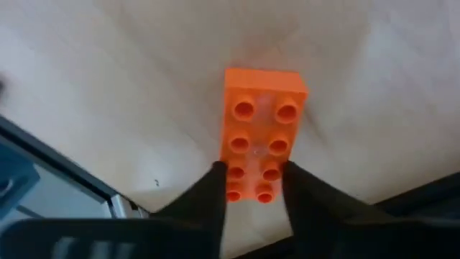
**Question:** wrist view, how much up or down to line the jaws with the orange eight-stud block at <260, 137> (mm)?
**Answer:** up: 20 millimeters

